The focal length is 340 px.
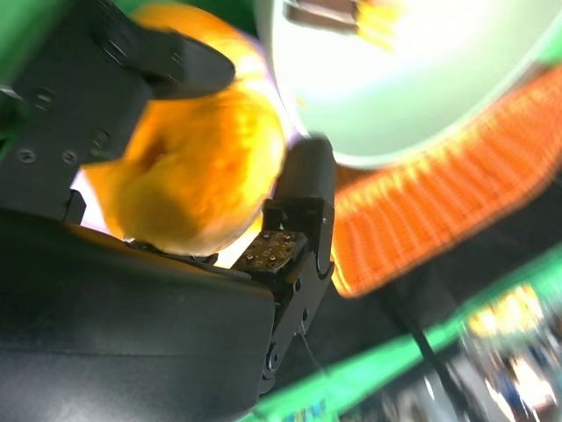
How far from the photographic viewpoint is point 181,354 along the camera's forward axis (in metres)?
0.061

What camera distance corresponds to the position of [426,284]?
85.4 cm

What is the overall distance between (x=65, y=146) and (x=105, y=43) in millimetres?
23

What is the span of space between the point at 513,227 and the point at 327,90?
82.9cm

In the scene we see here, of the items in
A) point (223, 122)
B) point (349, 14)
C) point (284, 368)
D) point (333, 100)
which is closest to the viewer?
point (223, 122)

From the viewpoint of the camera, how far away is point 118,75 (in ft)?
0.232

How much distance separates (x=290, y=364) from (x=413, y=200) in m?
0.568

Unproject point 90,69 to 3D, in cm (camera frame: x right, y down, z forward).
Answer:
(-3.8, -2.8, 6.6)

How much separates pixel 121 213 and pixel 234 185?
0.041 m

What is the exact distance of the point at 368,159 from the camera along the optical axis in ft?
0.804

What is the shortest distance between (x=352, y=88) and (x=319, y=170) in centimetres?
17.7

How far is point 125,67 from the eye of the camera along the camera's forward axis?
0.235ft

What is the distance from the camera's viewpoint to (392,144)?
10.12 inches

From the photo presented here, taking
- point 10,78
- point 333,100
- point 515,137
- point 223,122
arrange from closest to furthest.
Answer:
point 10,78, point 223,122, point 333,100, point 515,137

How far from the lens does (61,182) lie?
2.43 inches

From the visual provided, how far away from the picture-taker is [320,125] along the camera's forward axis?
0.243 meters

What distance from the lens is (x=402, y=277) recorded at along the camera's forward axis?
876 millimetres

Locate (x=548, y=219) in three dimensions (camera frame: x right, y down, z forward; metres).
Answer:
(0.659, 0.023, 0.845)

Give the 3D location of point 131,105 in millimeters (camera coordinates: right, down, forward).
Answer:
(-33, -22, 72)

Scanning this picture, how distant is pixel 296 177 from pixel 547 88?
29.5 centimetres

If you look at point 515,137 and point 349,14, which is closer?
point 349,14

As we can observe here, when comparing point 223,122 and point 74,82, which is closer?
point 74,82

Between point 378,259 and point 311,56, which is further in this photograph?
point 378,259
